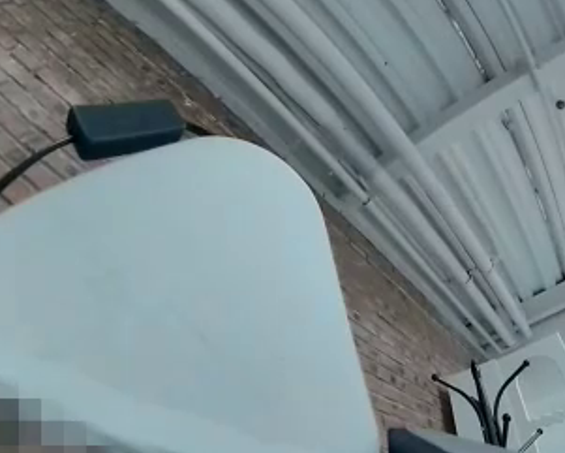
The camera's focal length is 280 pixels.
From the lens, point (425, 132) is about one hundred thirty centimetres away.
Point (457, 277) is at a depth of one hundred thirty-seven centimetres.
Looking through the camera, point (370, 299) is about one hundred ten centimetres away.
